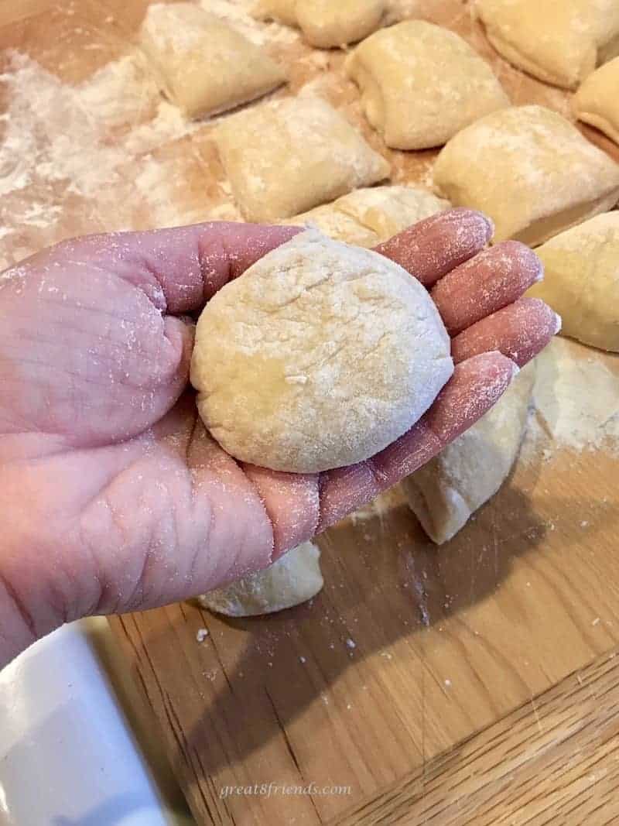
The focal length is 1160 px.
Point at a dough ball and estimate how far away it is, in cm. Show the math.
Location: (318, 357)
Edge pixels: (199, 399), (436, 312)
Span in pixels = √((436 − 199)² + (399 − 312)²) = 252 px
Real span ≈ 7.1 cm
Depth = focal length × real span ÷ span in pixels = 1160 × 7.1 ÷ 252 = 32.7 cm
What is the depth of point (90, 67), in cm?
51.9
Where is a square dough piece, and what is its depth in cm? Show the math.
Location: (294, 158)
Edge pixels: (221, 158), (381, 156)
Span in pixels = √((381 − 221)² + (158 − 156)²) = 160 px
Real span ≈ 6.4 cm
Depth = focal length × real span ÷ span in pixels = 1160 × 6.4 ÷ 160 = 46.4 cm
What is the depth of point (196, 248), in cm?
35.3
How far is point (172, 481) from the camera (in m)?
0.319
